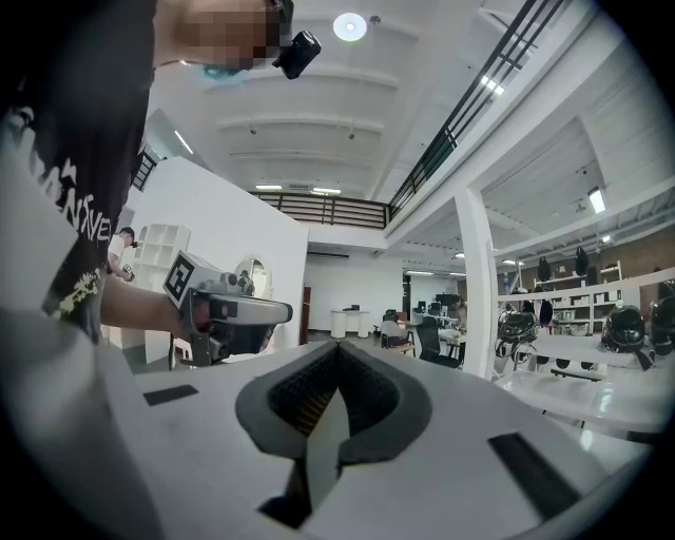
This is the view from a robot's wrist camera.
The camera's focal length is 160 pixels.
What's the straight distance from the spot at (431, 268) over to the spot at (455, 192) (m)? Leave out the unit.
4.55
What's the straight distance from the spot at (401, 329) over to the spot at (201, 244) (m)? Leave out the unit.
3.39
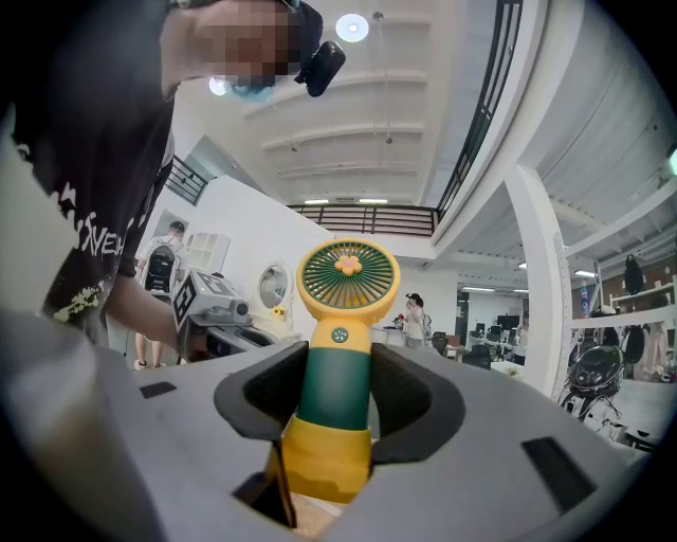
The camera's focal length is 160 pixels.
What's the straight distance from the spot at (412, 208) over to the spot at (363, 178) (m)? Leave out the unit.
3.28
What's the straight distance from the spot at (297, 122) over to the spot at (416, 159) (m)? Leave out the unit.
4.00
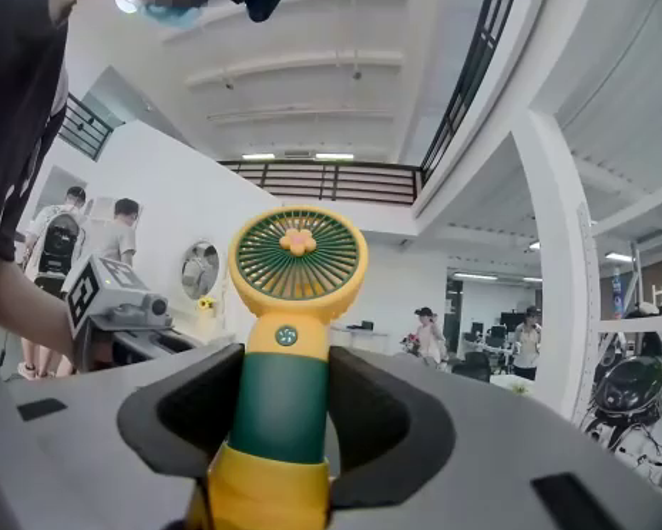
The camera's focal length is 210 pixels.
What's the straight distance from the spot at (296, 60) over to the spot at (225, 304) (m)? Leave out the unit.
5.19
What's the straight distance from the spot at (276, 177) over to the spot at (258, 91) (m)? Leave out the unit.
3.07
